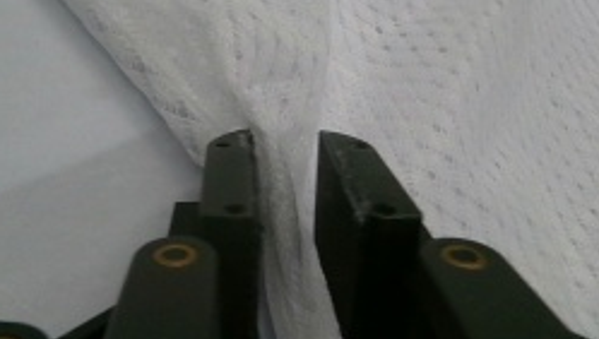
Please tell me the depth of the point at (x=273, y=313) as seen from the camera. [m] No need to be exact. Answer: About 0.10 metres from the camera.
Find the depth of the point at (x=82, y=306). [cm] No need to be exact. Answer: Its depth is about 10 centimetres.
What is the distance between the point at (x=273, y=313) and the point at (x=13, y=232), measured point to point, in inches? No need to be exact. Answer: Straight line: 2 inches.
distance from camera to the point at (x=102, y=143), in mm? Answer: Around 112 millimetres.
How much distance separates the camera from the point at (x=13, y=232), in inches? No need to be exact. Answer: I'd estimate 4 inches.
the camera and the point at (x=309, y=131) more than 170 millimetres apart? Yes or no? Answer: no
